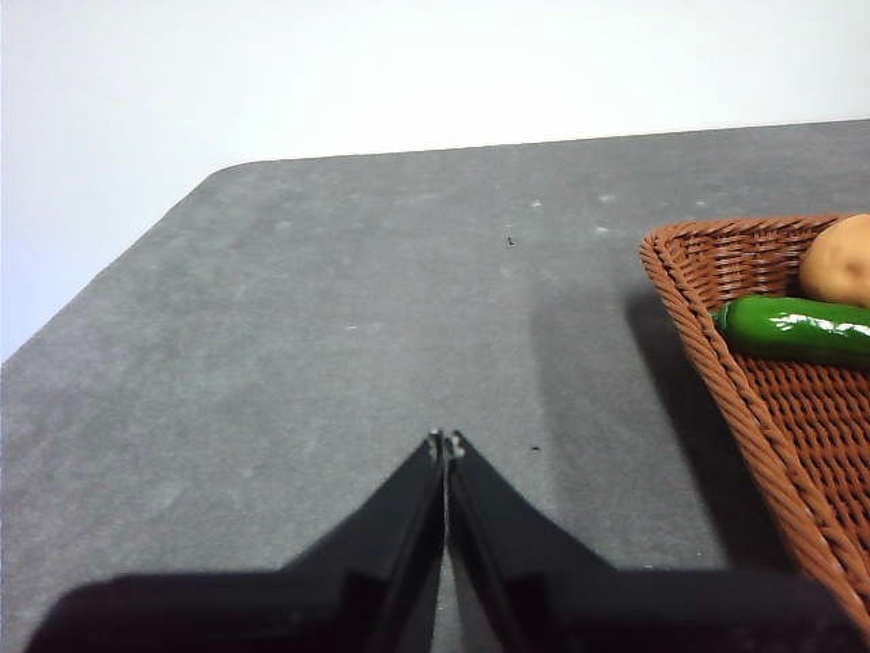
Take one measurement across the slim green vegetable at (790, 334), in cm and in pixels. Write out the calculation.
Actual size ≈ 3.1 cm
Endpoints: (788, 359), (795, 298)
Apparent size = sqrt((795 - 788)^2 + (359 - 298)^2) = 61 px
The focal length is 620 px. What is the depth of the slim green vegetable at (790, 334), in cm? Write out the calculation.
Distance from the camera = focal length * actual size / apparent size = 620 * 3.1 / 61 = 31.5 cm
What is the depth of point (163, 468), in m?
0.310
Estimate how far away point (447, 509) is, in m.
0.115
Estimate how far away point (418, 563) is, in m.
0.092
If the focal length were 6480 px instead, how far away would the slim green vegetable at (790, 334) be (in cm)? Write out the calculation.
Distance from the camera = focal length * actual size / apparent size = 6480 * 3.1 / 61 = 329.3 cm
